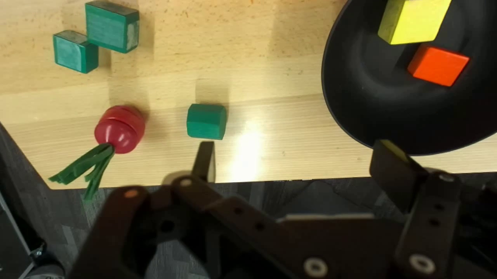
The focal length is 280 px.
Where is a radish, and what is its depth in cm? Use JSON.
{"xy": [119, 130], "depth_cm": 31.4}
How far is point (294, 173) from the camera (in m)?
0.377
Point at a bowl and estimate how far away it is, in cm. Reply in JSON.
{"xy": [388, 123], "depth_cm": 28.3}
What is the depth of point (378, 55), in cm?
27.6
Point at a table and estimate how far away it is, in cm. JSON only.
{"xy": [272, 69], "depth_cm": 30.2}
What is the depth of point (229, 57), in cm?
30.1
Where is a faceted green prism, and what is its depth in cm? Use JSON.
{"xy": [205, 122], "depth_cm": 30.8}
